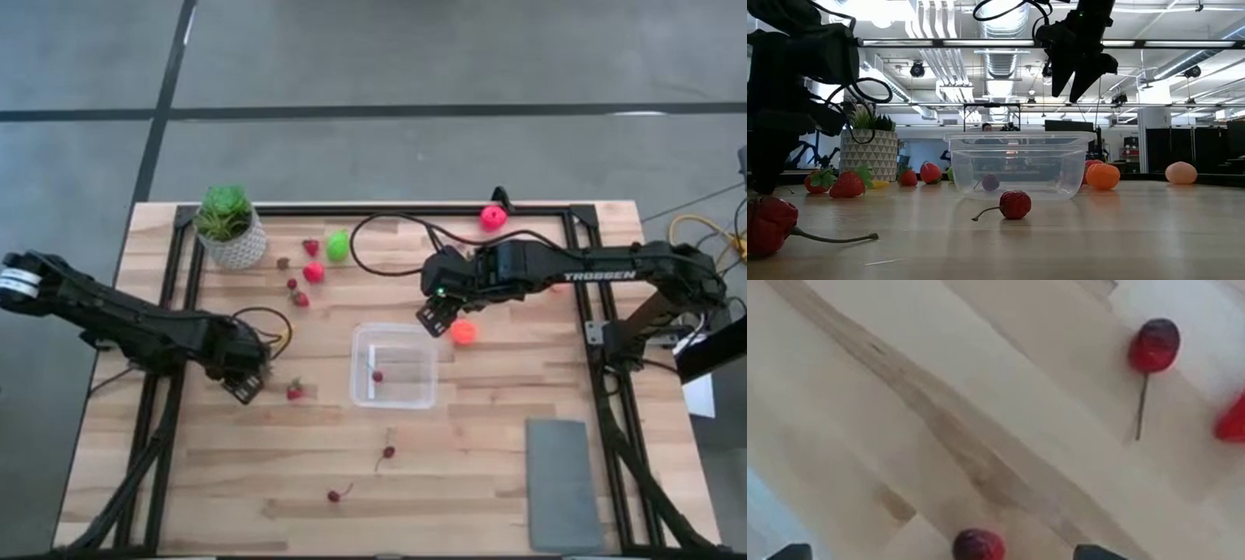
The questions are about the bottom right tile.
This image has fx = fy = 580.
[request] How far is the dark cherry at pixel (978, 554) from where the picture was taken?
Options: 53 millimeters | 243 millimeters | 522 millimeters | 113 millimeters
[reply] 243 millimeters
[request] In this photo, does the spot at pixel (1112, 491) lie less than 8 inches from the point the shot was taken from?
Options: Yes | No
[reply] No
